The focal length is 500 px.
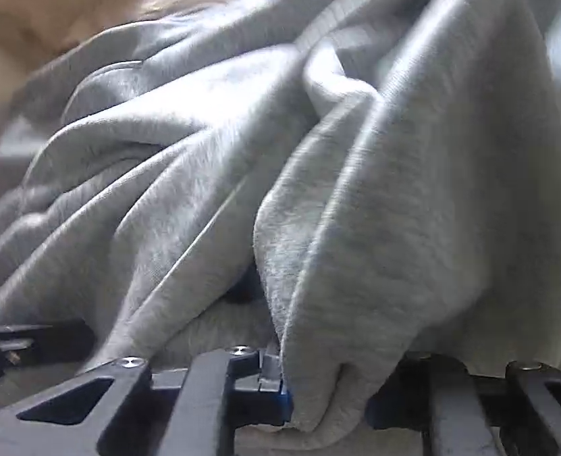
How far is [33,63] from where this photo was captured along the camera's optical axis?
0.44 m

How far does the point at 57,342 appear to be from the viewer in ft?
0.66

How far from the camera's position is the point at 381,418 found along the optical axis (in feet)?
0.32

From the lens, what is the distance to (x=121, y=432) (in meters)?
0.08

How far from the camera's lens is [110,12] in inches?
16.39

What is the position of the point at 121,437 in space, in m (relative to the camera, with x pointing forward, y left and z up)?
(0.076, 0.027, -0.035)

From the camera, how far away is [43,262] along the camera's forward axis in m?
0.21

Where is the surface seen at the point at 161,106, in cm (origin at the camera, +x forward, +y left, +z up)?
(21.1, 5.2, 5.2)

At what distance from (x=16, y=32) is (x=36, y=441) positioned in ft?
1.65

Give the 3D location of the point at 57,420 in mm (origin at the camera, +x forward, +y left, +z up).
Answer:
(81, 41, -35)

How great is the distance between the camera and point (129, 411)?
82 millimetres

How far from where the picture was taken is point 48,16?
1.361 feet

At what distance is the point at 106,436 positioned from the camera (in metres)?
0.07
